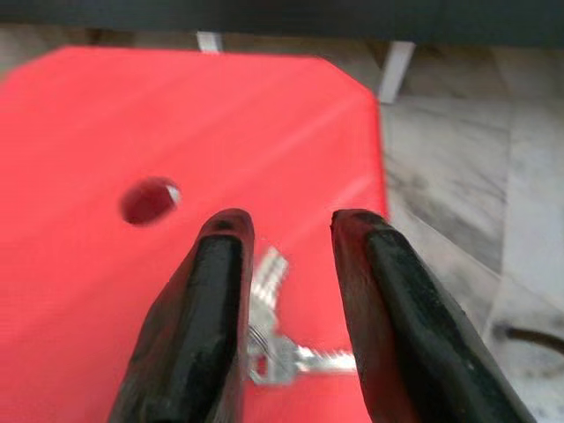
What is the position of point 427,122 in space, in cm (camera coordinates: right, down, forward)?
(35.1, -20.7, 83.6)

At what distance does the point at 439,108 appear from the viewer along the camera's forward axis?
0.855 metres

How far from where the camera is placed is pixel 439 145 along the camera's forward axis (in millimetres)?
804

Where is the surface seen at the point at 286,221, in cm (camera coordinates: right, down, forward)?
(0.3, 0.7, 18.3)

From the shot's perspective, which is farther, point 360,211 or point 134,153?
point 134,153

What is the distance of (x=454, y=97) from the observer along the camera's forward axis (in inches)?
34.36

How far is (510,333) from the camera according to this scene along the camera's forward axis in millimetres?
580

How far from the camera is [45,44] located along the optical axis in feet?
2.734

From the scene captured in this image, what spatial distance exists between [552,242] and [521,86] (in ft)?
1.438

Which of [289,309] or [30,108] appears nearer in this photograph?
[289,309]

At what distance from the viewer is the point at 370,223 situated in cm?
7.7

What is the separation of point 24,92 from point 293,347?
0.798 ft

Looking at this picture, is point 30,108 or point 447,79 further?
point 447,79

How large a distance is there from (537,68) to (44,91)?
3.668ft

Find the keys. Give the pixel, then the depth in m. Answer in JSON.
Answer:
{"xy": [272, 353], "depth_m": 0.143}

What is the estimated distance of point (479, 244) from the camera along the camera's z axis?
67.8 centimetres

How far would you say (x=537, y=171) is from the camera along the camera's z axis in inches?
30.40

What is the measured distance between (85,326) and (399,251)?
14.6cm
